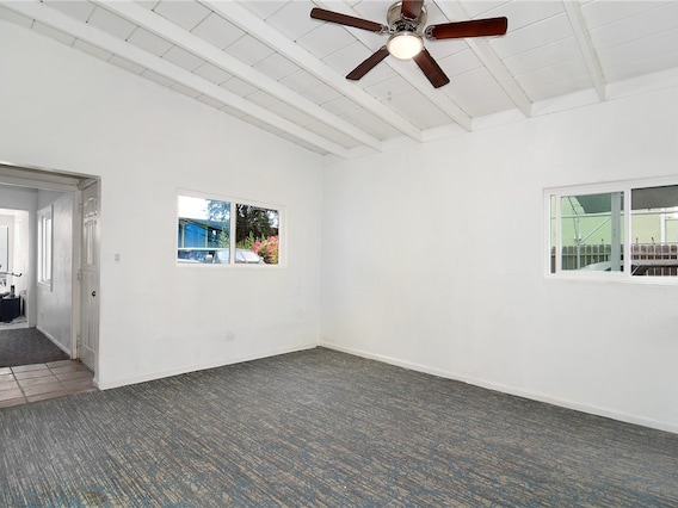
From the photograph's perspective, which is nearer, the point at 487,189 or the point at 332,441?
the point at 332,441

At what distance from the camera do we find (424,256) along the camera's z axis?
4955 millimetres

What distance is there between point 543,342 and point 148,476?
3578mm

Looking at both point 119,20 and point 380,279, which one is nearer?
point 119,20

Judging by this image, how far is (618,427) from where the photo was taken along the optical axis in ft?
10.8

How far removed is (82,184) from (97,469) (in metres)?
3.63

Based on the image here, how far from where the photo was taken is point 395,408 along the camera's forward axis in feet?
12.3

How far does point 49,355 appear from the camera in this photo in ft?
18.0

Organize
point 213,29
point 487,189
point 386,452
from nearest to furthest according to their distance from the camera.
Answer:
1. point 386,452
2. point 213,29
3. point 487,189

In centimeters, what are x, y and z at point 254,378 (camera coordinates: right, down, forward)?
(-97, 145, 464)

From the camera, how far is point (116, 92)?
14.2 feet

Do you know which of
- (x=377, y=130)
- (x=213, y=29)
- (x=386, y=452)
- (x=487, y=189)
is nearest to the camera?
(x=386, y=452)

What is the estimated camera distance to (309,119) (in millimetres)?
5111

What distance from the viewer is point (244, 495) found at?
2.38m

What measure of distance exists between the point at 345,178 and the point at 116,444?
432cm

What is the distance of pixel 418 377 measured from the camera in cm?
472

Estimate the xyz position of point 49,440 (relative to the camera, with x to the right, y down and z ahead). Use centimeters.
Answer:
(-218, 141, 308)

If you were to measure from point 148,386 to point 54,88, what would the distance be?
314cm

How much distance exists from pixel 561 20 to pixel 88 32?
3963mm

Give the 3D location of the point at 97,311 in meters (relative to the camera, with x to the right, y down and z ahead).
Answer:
(-2.58, 0.62, 4.34)

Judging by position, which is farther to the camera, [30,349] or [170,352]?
[30,349]

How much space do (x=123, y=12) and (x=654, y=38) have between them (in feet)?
13.6

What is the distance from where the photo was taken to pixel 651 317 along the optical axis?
3308 mm
